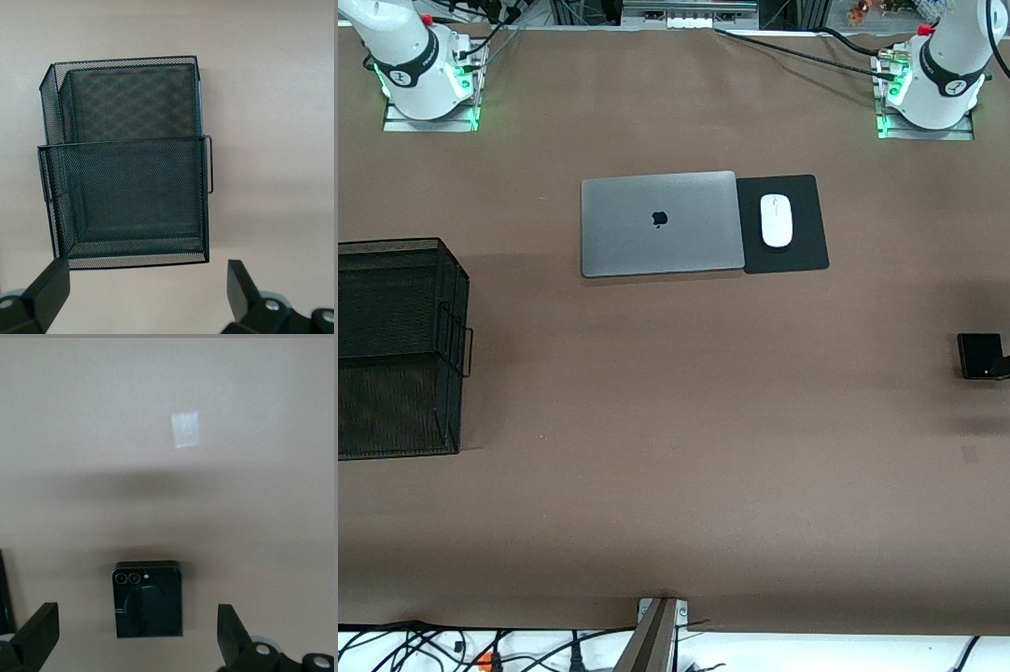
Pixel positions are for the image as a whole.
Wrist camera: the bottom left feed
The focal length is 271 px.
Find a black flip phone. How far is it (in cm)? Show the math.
Position in the image: (147, 599)
Endpoints: (146, 561), (148, 637)
Span in pixels = sqrt((148 - 146)^2 + (637 - 561)^2) = 76 px
Physical span: about 8.1 cm
Distance = focal length * physical span / span in pixels = 271 * 8.1 / 76 = 28.9 cm
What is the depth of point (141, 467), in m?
0.261
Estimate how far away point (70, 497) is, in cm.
26.8
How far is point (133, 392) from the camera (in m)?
0.245
